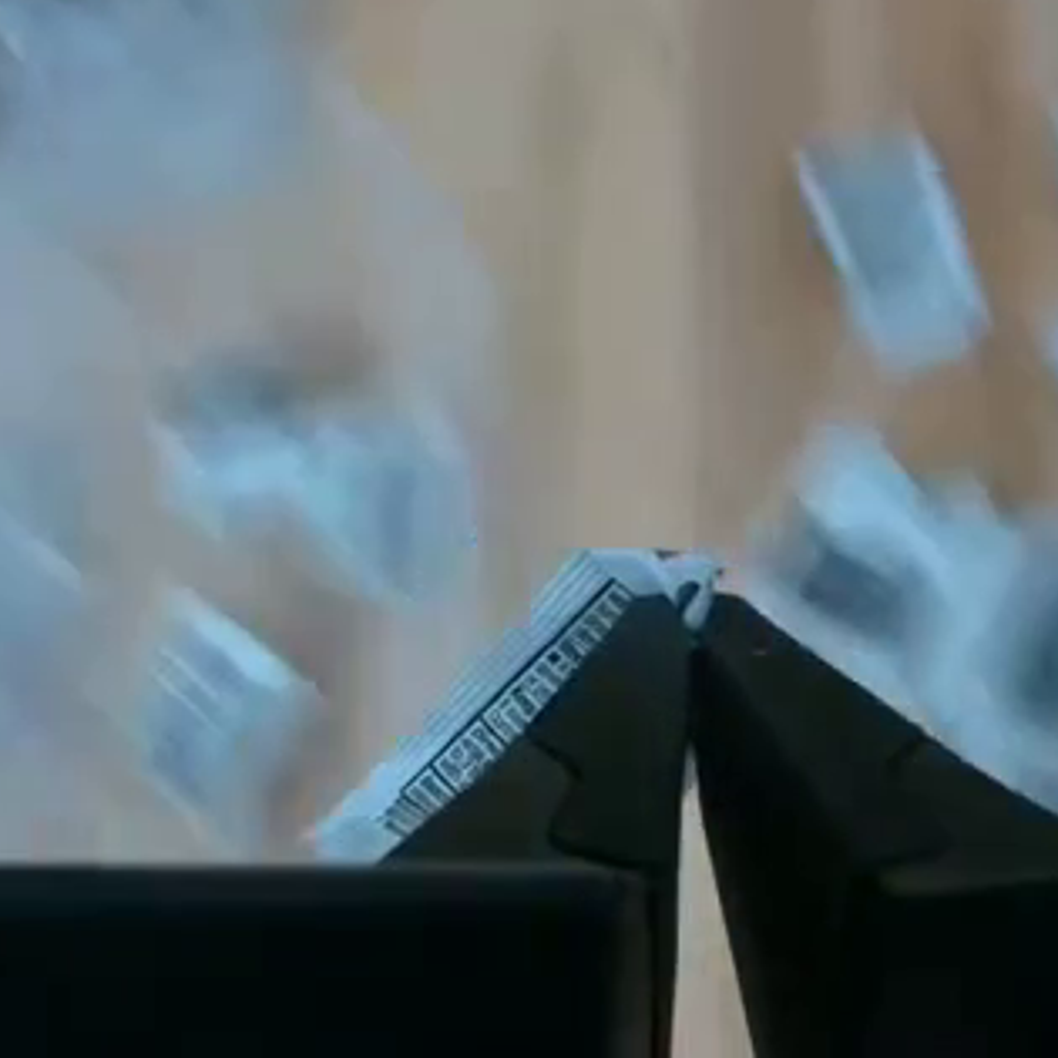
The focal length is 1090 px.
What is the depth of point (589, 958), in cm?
3.5
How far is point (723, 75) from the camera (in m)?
0.287
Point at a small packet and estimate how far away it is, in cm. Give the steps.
Position in the image: (871, 179)
Endpoints: (837, 270), (959, 221)
Size in pixels = √((959 − 837)² + (270 − 221)²) = 131 px
True size ≈ 3.0 cm
Distance = focal length × true size ÷ size in pixels = 1090 × 3.0 ÷ 131 = 25.0 cm
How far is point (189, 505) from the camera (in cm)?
32.0
